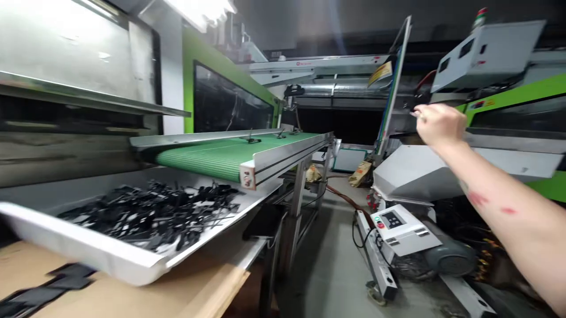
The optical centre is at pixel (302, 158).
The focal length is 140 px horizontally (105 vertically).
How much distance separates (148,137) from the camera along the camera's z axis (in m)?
0.54

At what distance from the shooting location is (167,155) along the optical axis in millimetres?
427

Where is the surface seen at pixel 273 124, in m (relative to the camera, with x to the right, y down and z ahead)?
(-0.328, -0.520, 1.614)

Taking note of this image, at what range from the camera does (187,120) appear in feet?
2.32

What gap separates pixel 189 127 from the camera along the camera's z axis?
2.366 ft

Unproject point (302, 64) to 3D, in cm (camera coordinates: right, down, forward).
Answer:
(0.2, -133.5, 150.2)

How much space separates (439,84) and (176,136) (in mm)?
2284

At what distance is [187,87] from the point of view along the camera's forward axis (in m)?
0.69

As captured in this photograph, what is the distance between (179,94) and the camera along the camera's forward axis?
62.7 cm

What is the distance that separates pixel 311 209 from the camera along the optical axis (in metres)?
1.40

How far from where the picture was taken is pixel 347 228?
4.773 ft

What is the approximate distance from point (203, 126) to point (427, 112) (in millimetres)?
1517

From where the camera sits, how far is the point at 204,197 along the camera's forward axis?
434 millimetres

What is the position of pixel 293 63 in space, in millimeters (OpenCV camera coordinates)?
(-95, -1350, 1506)
